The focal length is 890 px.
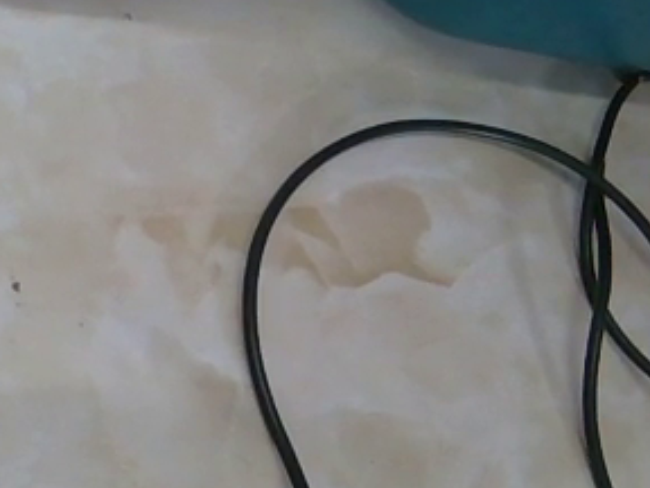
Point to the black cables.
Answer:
(269, 403)

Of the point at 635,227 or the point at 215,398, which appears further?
the point at 635,227

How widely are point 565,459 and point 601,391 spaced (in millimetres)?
22

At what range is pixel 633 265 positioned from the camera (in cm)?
26.1

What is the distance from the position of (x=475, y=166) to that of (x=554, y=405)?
0.064 m

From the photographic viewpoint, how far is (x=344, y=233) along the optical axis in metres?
0.220

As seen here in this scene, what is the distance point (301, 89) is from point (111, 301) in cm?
7.6

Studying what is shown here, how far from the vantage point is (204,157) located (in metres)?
0.208

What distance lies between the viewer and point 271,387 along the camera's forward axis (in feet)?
0.650

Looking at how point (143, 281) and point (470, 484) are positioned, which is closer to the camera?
point (143, 281)

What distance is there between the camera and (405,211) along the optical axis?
0.755 feet

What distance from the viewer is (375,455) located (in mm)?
205

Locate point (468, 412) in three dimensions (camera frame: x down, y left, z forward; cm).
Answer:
(4.0, -3.3, 22.0)

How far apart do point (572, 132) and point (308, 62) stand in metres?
0.083

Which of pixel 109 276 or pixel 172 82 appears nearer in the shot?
pixel 109 276

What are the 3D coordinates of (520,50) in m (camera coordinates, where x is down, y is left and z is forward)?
(-0.053, -0.053, 0.256)

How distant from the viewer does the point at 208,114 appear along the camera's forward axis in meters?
0.212

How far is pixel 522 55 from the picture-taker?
0.267m
